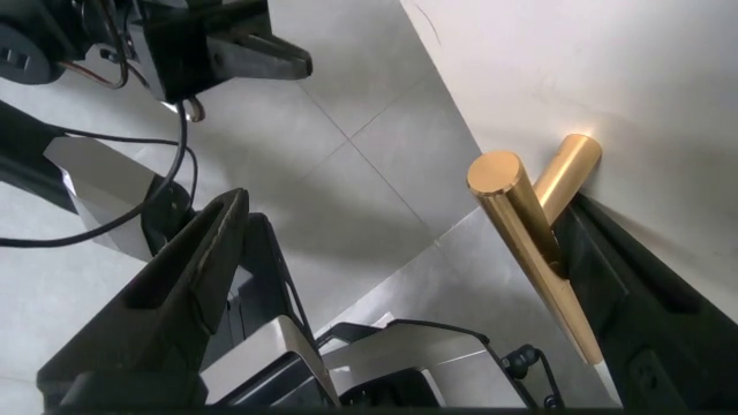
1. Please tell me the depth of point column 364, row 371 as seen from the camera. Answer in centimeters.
Roughly 71.0 cm from the viewpoint.
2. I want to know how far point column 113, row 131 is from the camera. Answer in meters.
Looks like 0.678 m.
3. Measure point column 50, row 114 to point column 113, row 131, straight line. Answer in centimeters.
9.1 cm
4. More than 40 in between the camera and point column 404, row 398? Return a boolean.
False
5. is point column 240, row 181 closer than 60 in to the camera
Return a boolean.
True
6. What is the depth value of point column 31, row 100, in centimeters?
About 61.3 cm.
